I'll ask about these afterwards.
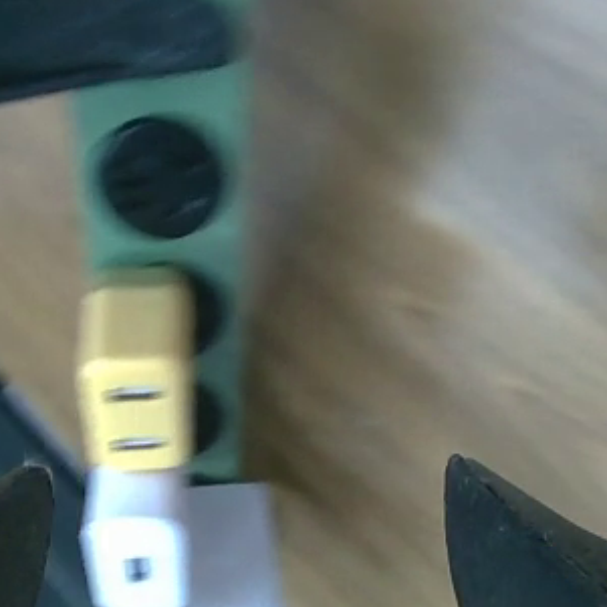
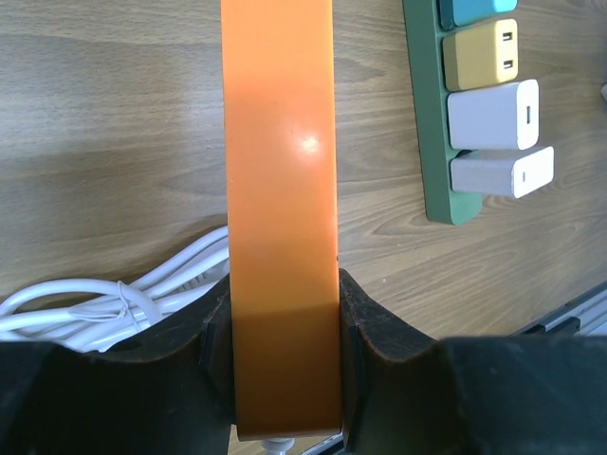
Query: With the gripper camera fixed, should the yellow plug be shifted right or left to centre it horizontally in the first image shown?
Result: Right
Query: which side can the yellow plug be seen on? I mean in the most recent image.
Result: Right
